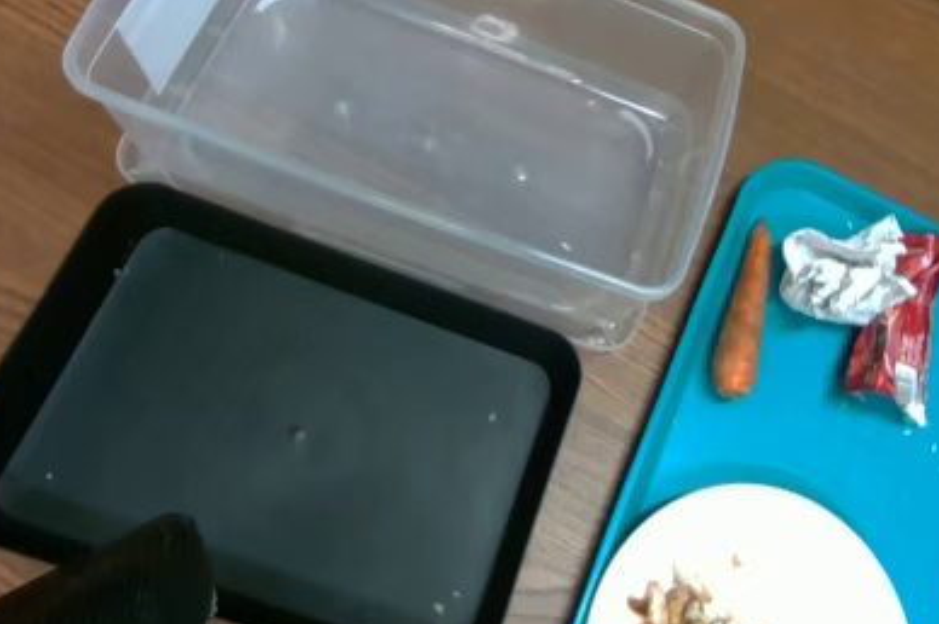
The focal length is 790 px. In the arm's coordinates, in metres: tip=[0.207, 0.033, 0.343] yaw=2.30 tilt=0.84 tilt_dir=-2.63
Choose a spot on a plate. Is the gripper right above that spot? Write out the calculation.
Plate: pixel (787, 567)
Going straight down, the gripper lands at: (430, 569)
Gap right in the image: about 0.202 m
Gap up in the image: about 0.003 m
Image right, in the arm's axes = (cos(yaw), sin(yaw)) = (cos(2.30), sin(2.30)) = (-0.666, 0.746)
Image up, in the arm's axes = (-sin(yaw), cos(yaw)) = (-0.746, -0.666)
Move = gap right * image right + gap up * image up = 0.202 * (-0.666, 0.746) + 0.003 * (-0.746, -0.666) = (-0.137, 0.149) m
Goal = tip + move = (0.207, 0.033) + (-0.137, 0.149) = (0.070, 0.182) m
Length of the move = sqrt((-0.137)^2 + 0.149^2) = 0.202 m
Lined up (within 0.02 m)? 0.202 >= 0.02, so no
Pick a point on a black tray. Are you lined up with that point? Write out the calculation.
Black tray: pixel (356, 487)
Going straight down, the gripper lands at: (430, 569)
Gap right in the image: about -0.042 m
Gap up in the image: about 0.040 m
Image right, in the arm's axes = (cos(yaw), sin(yaw)) = (cos(2.30), sin(2.30)) = (-0.666, 0.746)
Image up, in the arm's axes = (-sin(yaw), cos(yaw)) = (-0.746, -0.666)
Move = gap right * image right + gap up * image up = -0.042 * (-0.666, 0.746) + 0.040 * (-0.746, -0.666) = (-0.002, -0.058) m
Goal = tip + move = (0.207, 0.033) + (-0.002, -0.058) = (0.205, -0.025) m
Length of the move = sqrt((-0.002)^2 + (-0.058)^2) = 0.058 m
Lined up (within 0.02 m)? 0.058 >= 0.02, so no
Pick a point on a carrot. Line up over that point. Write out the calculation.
Carrot: pixel (739, 347)
Going straight down, the gripper lands at: (430, 569)
Gap right in the image: about 0.171 m
Gap up in the image: about 0.127 m
Image right, in the arm's axes = (cos(yaw), sin(yaw)) = (cos(2.30), sin(2.30)) = (-0.666, 0.746)
Image up, in the arm's axes = (-sin(yaw), cos(yaw)) = (-0.746, -0.666)
Move = gap right * image right + gap up * image up = 0.171 * (-0.666, 0.746) + 0.127 * (-0.746, -0.666) = (-0.209, 0.043) m
Goal = tip + move = (0.207, 0.033) + (-0.209, 0.043) = (-0.002, 0.076) m
Length of the move = sqrt((-0.209)^2 + 0.043^2) = 0.213 m
Lined up to begin with (within 0.02 m)? 0.213 >= 0.02, so no
